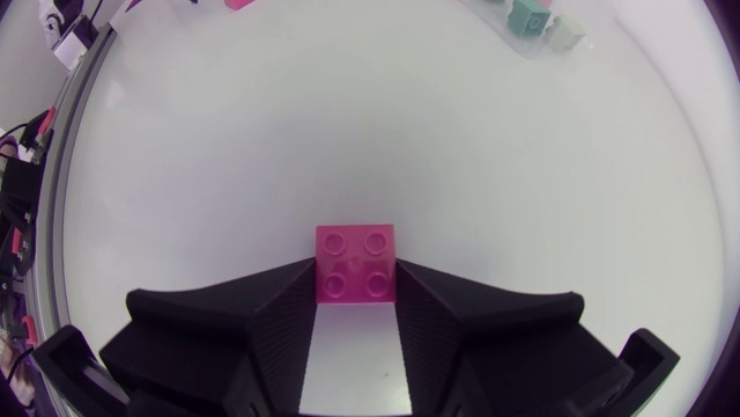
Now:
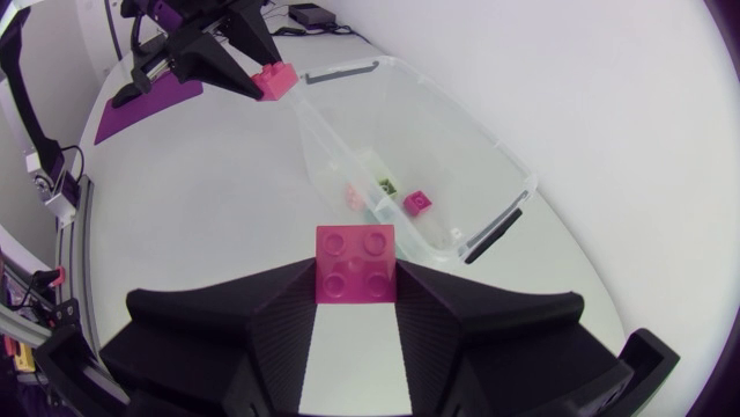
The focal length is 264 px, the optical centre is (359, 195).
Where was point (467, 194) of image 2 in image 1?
out of view
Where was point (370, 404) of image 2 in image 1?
[526, 258]
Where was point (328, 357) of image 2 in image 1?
[442, 134]
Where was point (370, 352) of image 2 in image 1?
[519, 140]
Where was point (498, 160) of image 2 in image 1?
out of view
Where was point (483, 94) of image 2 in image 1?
out of view
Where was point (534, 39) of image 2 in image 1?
out of view
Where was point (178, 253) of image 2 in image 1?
[197, 31]
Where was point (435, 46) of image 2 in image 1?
out of view
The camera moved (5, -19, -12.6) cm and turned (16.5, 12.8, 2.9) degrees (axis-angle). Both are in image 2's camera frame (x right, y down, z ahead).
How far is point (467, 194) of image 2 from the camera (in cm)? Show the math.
Match in image 1: out of view, so can't triangulate
Depth ≈ 34.5 cm
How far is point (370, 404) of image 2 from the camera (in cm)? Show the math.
Match in image 1: (526, 258)
Lens distortion: too large to triangulate
Depth ≈ 24.3 cm
